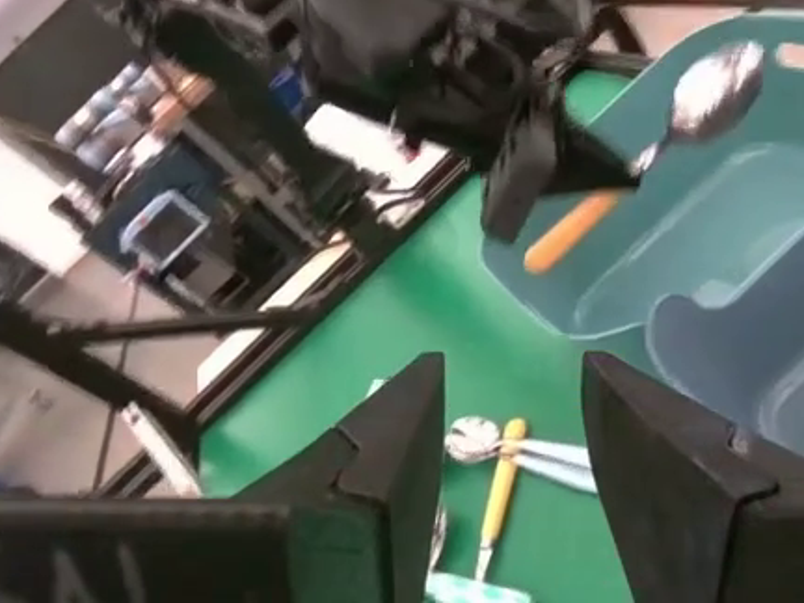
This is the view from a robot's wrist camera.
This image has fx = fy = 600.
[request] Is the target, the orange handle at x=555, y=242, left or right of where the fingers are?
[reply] Confirmed: right.
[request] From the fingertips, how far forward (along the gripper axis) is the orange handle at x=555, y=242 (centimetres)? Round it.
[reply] About 29 cm along the axis.
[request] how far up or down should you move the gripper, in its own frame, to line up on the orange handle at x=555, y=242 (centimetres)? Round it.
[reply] It's 7 cm down in the gripper's frame.
